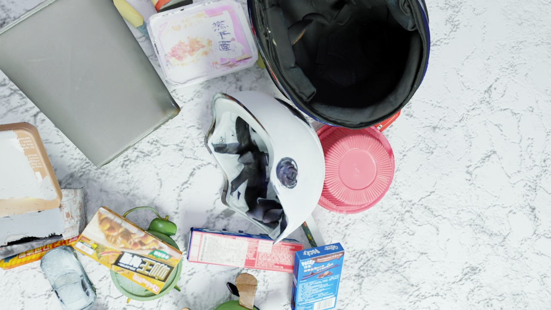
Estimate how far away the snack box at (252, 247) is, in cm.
72.2
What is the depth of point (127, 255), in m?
0.626
